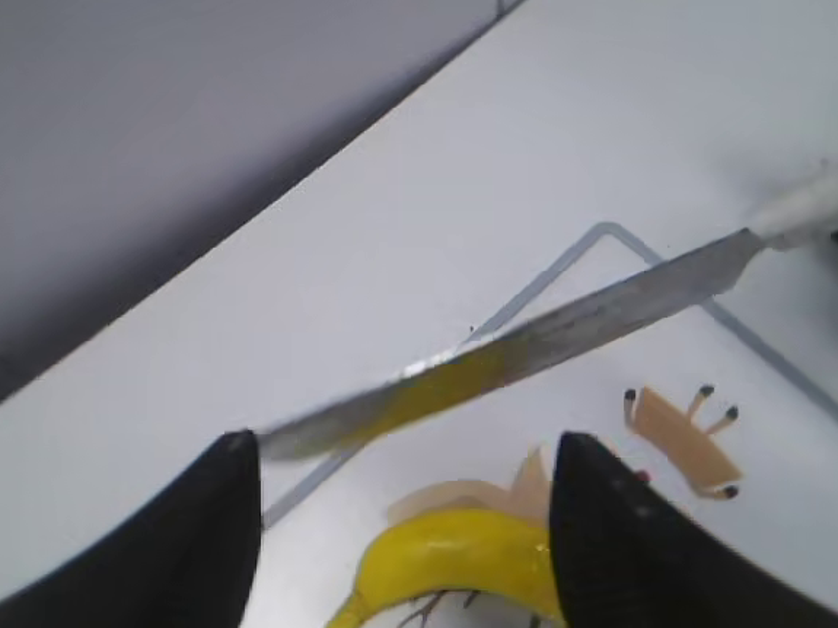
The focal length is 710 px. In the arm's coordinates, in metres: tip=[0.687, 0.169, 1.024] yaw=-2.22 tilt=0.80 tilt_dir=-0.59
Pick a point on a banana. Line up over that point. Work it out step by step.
Banana: at (462, 564)
Spot straight below the gripper: (423, 583)
Gap right in the image ≈ 0.017 m
Gap up in the image ≈ 0.008 m
Image right, in the arm's axes = (cos(yaw), sin(yaw)) = (cos(-2.22), sin(-2.22)) = (-0.605, -0.797)
Image up, in the arm's axes = (-sin(yaw), cos(yaw)) = (0.797, -0.605)
Move = gap right × image right + gap up × image up = 0.017 × (-0.605, -0.797) + 0.008 × (0.797, -0.605) = (-0.004, -0.018) m
Target = tip + move = (0.687, 0.169) + (-0.004, -0.018) = (0.683, 0.151) m
Distance to move = √((-0.004)² + (-0.018)²) = 0.018 m
Lined up to begin with (within 0.02 m)? 0.018 < 0.02, so yes
